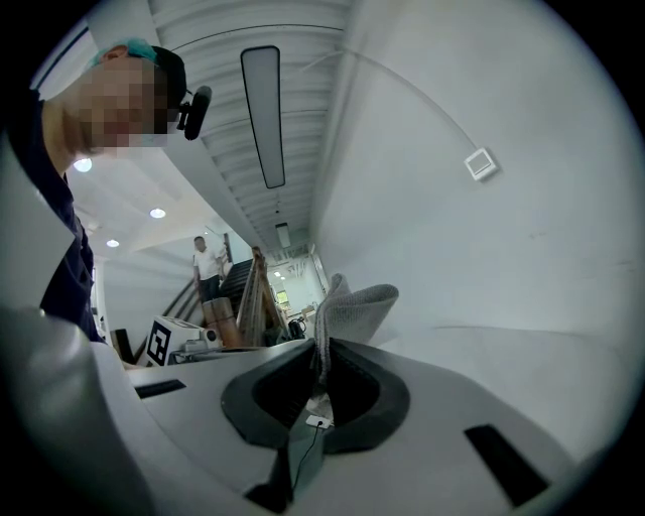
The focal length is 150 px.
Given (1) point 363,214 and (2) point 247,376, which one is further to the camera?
(1) point 363,214

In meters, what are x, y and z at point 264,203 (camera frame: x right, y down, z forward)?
(-0.855, -0.830, 2.046)

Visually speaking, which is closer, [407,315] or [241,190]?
[407,315]

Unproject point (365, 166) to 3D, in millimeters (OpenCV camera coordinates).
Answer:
(273, -611, 883)

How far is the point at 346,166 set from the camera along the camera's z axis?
109.6 centimetres

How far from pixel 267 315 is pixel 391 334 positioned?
2284 millimetres

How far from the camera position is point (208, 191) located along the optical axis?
1220 millimetres

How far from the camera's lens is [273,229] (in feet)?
9.700

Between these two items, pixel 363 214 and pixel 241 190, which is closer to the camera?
pixel 363 214

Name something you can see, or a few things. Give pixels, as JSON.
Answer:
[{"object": "grey woven cloth", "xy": [356, 306]}]

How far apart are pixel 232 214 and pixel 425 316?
7.313 ft

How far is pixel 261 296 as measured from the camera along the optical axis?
2.591 metres

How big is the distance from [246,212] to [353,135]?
1.838m

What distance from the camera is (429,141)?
17.10 inches

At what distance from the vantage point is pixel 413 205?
0.651 m

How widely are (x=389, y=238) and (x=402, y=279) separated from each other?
0.279 meters

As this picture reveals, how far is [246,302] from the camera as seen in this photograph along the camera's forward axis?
5.354 ft

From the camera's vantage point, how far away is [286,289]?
425.7 cm
